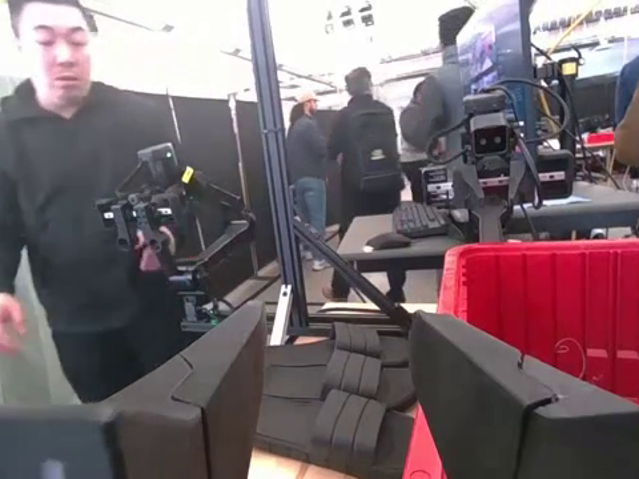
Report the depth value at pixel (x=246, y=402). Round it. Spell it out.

Three inches

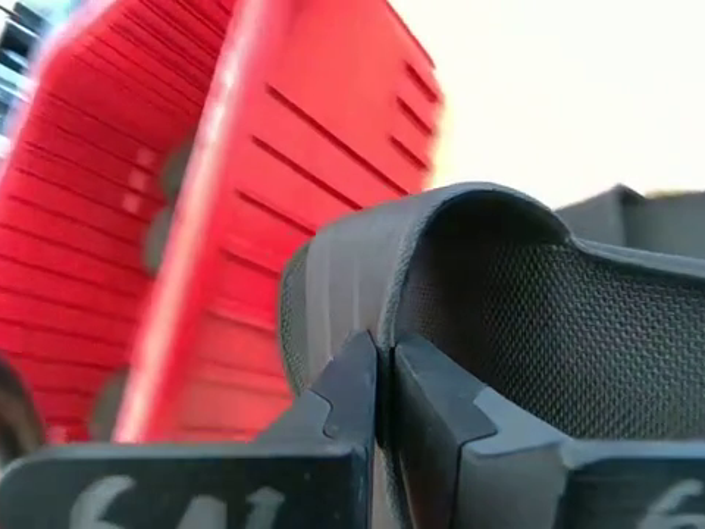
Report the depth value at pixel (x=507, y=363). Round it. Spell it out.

Five inches

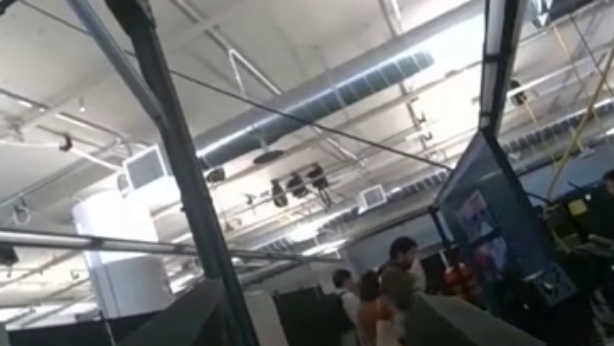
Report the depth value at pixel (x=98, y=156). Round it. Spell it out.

One hundred fifty-four inches

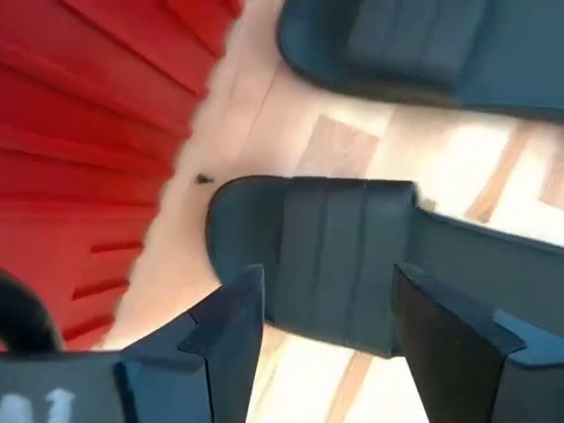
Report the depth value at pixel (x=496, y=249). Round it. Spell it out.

Nine inches

